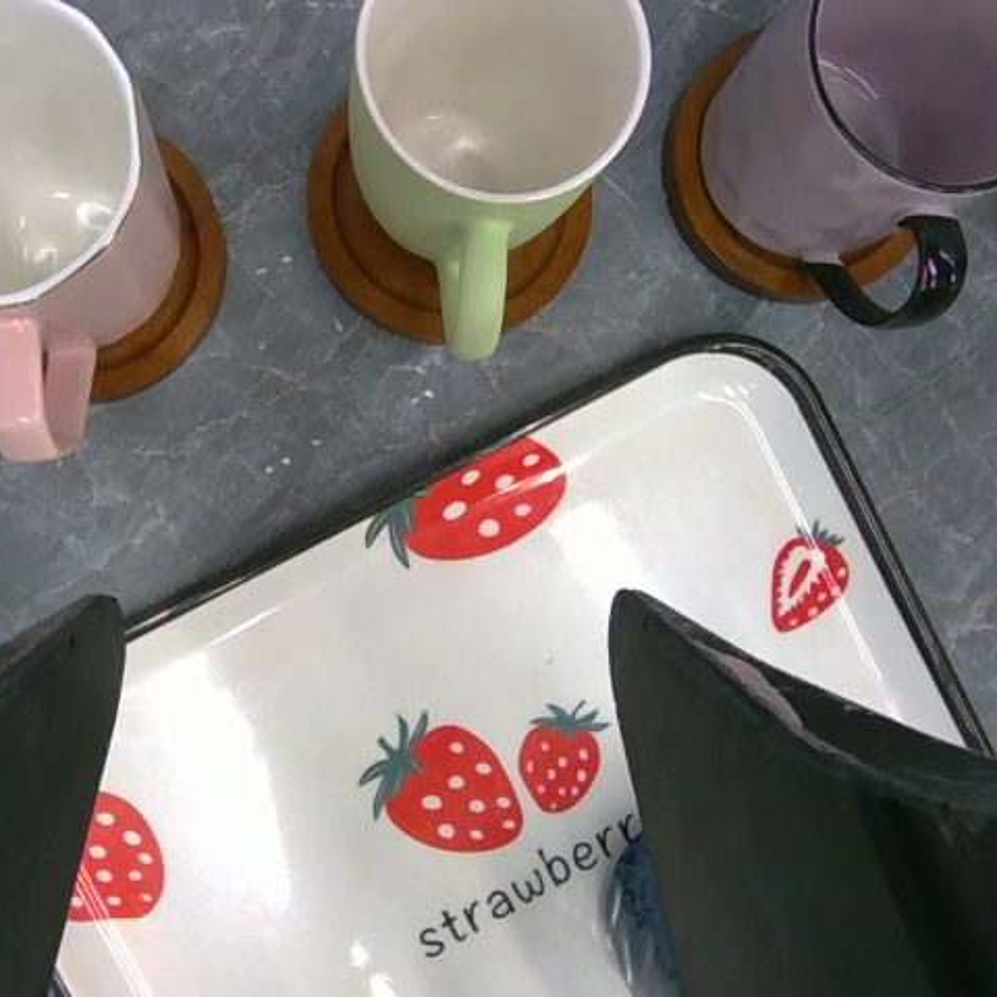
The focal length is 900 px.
Prompt: If you want to line up with the mauve cup at pixel column 894, row 102, is it a left or a right move?
Response: Right.

Prompt: How far ahead along the tool axis is the orange-brown coaster at pixel column 387, row 281 from the TCP? Roughly is fine.
Response: Around 20 cm.

Prompt: find the forward offset of the strawberry tray at pixel column 362, row 829 from the fingertips along the approach axis
Roughly is fine.
Response: Around 4 cm.

